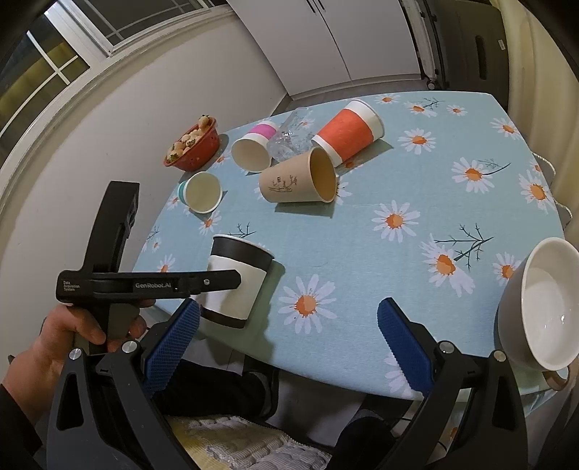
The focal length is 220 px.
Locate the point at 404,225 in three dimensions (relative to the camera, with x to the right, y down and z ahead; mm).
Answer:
(128, -16, 219)

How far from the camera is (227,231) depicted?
0.35m

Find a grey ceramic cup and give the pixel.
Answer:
(535, 310)

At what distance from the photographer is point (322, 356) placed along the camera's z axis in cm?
19.2

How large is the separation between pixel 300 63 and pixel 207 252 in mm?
1549

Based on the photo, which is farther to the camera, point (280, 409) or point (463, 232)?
point (280, 409)

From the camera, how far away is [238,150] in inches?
14.33

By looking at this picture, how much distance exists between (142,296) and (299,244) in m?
0.19

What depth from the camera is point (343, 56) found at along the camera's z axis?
106.6 centimetres

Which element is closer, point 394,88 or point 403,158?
point 403,158

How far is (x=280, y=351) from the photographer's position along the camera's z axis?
0.21m

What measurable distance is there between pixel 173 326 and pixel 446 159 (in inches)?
13.16

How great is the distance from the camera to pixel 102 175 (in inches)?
21.80

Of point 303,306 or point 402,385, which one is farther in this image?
point 303,306

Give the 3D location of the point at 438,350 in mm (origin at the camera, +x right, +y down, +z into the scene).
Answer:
(57, 41, 61)

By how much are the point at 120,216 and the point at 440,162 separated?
365 millimetres

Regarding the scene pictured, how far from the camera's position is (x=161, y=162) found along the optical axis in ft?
2.53

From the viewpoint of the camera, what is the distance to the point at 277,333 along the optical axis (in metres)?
0.23
